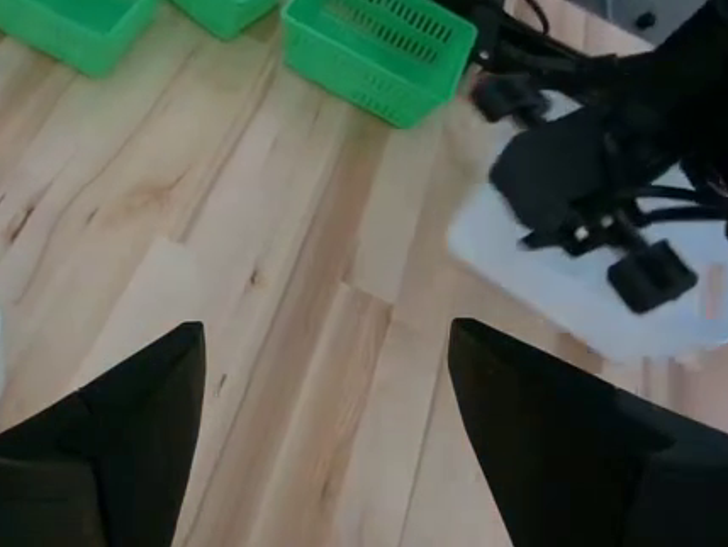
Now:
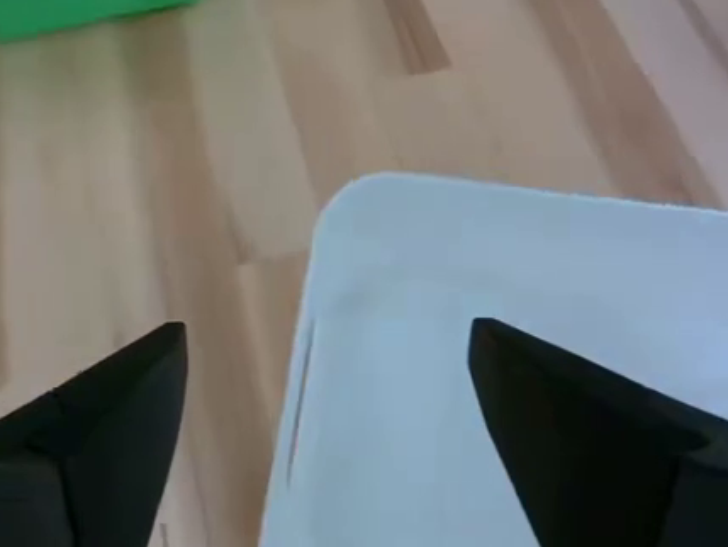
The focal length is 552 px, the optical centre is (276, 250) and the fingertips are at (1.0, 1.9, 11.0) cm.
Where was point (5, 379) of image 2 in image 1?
[185, 240]
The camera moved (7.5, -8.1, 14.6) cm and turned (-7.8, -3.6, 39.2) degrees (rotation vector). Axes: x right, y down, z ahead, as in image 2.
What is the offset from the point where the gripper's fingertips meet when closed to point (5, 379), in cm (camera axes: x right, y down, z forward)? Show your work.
Match in image 1: (185, 240)
Lens distortion: small
With the camera's turn undone = (185, 240) rotated by (7.8, 3.6, -39.2) degrees = (207, 219)
Parallax in x = 207 - 5 = 202 px
Pixels from centre = 207 - 276 = -69 px
Depth = (focal length * move right - pixels from centre * move ahead) / parallax = (552 * 7.5 - (-69) * 14.6) / 202 = (4140 - (-1007.4)) / 202 = 5147.4 / 202 = 25.5 cm
Right of the camera = (x - centre x) * depth / focal length = (5 - 276) * 25.5 / 552 = -12.5 cm
Down from the camera = (y - centre y) * depth / focal length = (379 - 250) * 25.5 / 552 = 6.0 cm
From the fingertips = (right, down, depth) - fingertips = (-12.5, 6.0, 25.5) - (1.0, 1.9, 11.0) = (-13.5, 4.1, 14.5) cm
Between the fingers? no
